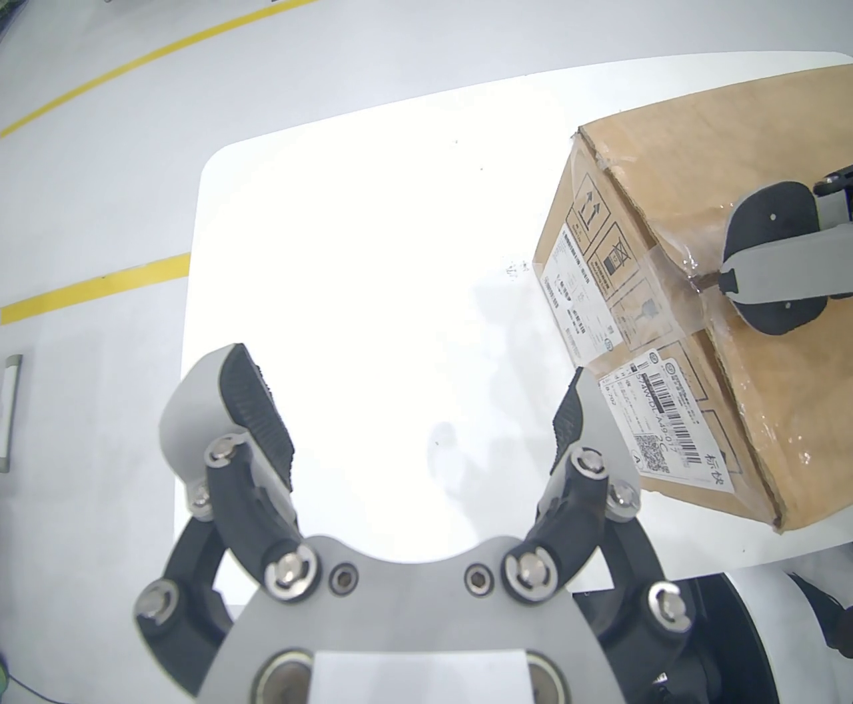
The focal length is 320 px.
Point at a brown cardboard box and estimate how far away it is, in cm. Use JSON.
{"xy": [653, 182], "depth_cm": 16.7}
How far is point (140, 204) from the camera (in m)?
1.262
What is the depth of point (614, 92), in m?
0.376
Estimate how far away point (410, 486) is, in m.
0.311
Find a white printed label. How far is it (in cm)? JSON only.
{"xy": [670, 441], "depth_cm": 19.3}
